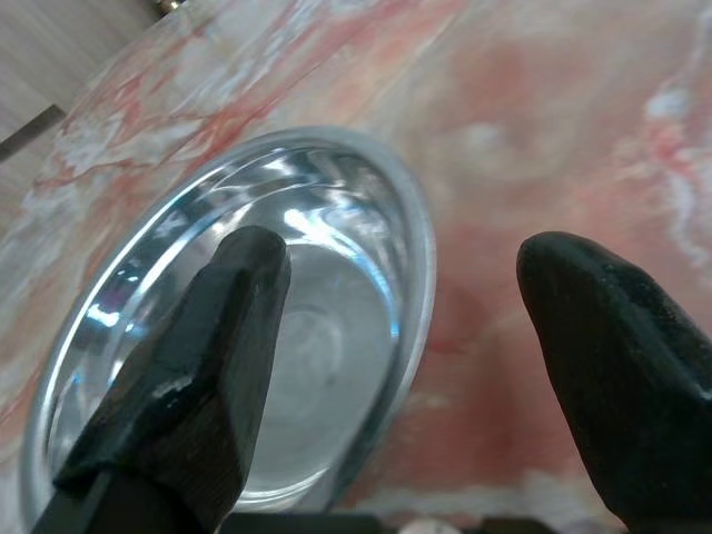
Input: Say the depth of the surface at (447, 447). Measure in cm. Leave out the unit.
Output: 11.5
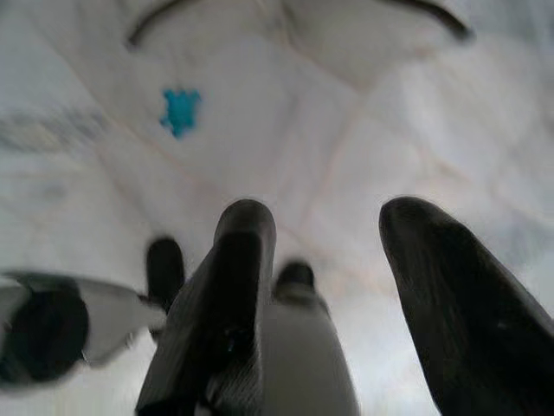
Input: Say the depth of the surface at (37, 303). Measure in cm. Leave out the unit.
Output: 31.9
